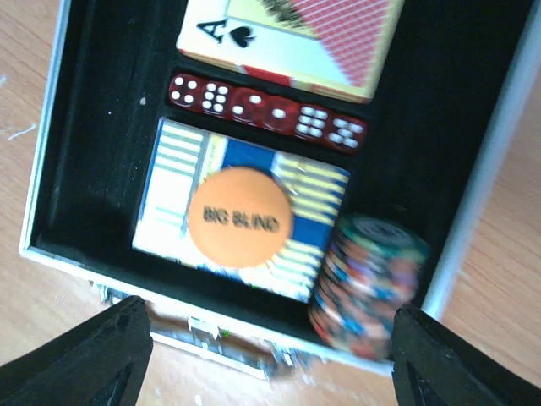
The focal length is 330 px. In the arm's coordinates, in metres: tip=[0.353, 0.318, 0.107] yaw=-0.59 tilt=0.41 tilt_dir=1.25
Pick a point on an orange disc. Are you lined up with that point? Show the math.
Orange disc: at (239, 215)
Going straight down, the gripper lands at: (291, 259)
Gap right in the picture: about -0.023 m
Gap up in the picture: about 0.022 m
Picture right, in the arm's axes = (cos(yaw), sin(yaw)) = (cos(-0.59), sin(-0.59)) = (0.831, -0.556)
Picture up, in the arm's axes = (-sin(yaw), cos(yaw)) = (0.556, 0.831)
Move = gap right * picture right + gap up * picture up = -0.023 * (0.831, -0.556) + 0.022 * (0.556, 0.831) = (-0.007, 0.031) m
Target = tip + move = (0.353, 0.318) + (-0.007, 0.031) = (0.346, 0.349) m
Distance to move = sqrt((-0.007)^2 + 0.031^2) = 0.032 m
Lined up (within 0.02 m)? 0.032 >= 0.02, so no
